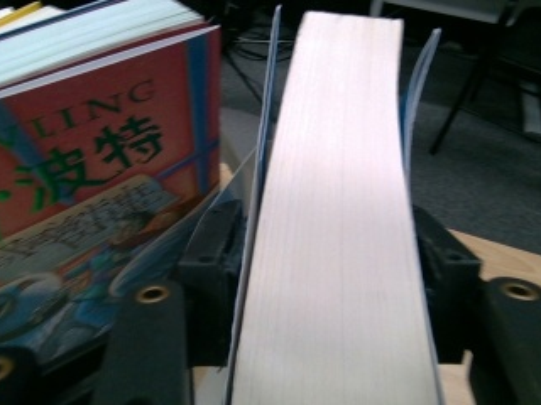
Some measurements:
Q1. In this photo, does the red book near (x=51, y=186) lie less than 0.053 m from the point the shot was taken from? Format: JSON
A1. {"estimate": false}

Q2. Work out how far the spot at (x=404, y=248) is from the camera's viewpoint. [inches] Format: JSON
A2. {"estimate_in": 2.9}

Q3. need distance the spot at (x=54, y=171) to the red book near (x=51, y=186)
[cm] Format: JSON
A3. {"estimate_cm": 0.7}

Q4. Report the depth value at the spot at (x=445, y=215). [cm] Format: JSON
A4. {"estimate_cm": 118.5}

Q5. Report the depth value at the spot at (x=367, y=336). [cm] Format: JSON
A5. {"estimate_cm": 6.5}

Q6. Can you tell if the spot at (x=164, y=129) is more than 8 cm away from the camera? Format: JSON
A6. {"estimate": true}

